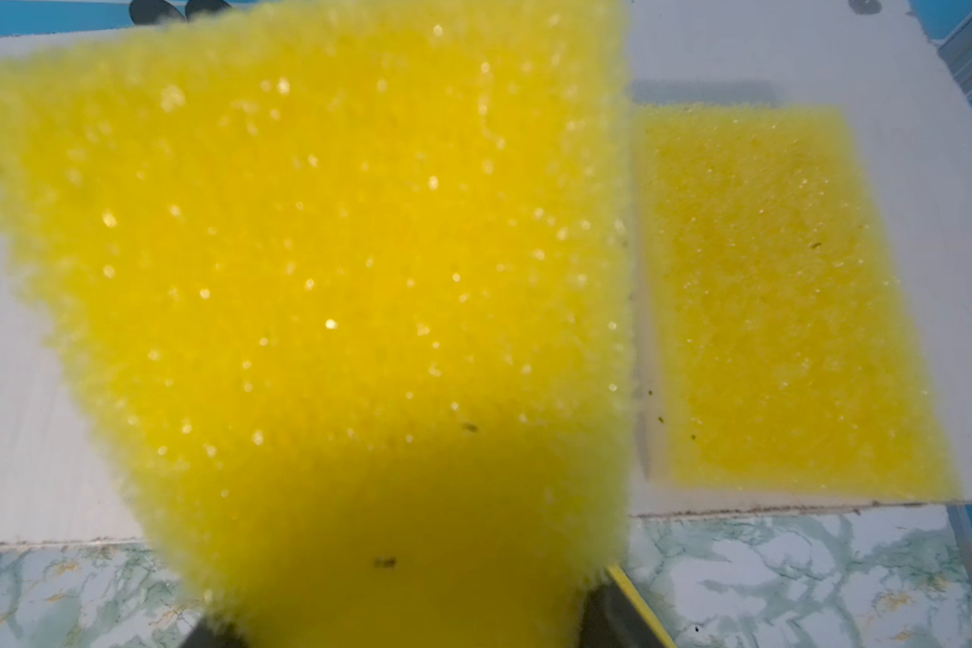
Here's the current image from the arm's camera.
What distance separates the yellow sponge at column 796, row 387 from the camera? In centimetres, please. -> 13.8 cm
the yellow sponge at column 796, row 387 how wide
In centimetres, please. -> 6.8 cm
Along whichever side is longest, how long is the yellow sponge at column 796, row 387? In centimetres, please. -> 11.2 cm
